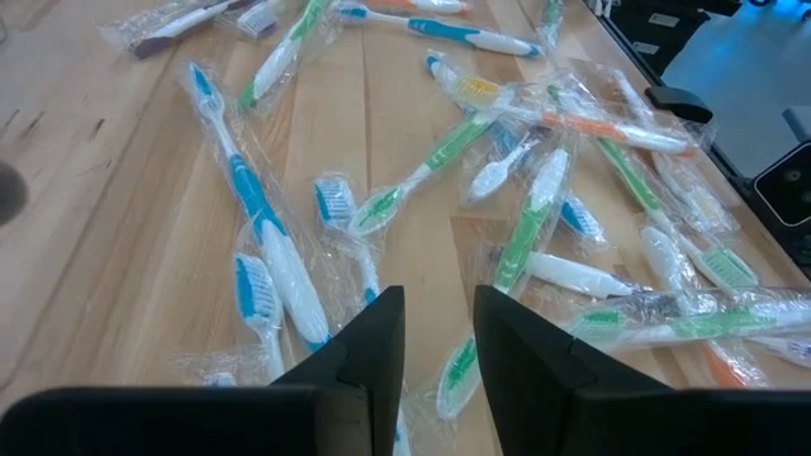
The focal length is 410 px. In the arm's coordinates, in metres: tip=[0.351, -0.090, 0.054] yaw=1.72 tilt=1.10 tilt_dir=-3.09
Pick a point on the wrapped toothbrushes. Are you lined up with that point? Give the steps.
Wrapped toothbrushes: at (260, 217)
Going straight down, the gripper lands at: (402, 393)
Error right in the picture ≈ -0.069 m
Error up in the picture ≈ 0.068 m
Picture right, in the arm's axes = (cos(yaw), sin(yaw)) = (cos(1.72), sin(1.72)) = (-0.149, 0.989)
Picture up, in the arm's axes = (-sin(yaw), cos(yaw)) = (-0.989, -0.149)
Move = error right × picture right + error up × picture up = -0.069 × (-0.149, 0.989) + 0.068 × (-0.989, -0.149) = (-0.057, -0.078) m
New position = tip + move = (0.351, -0.090) + (-0.057, -0.078) = (0.294, -0.168) m
Length of the move = √((-0.057)² + (-0.078)²) = 0.097 m
Lined up (within 0.02 m)? 0.097 ≥ 0.02, so no
